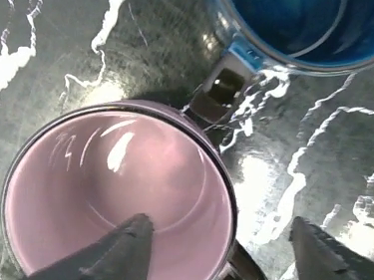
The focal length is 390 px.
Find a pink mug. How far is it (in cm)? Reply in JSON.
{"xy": [108, 182], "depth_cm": 22.0}
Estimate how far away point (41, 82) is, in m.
0.214
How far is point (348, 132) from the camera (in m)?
0.239
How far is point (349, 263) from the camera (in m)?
0.098
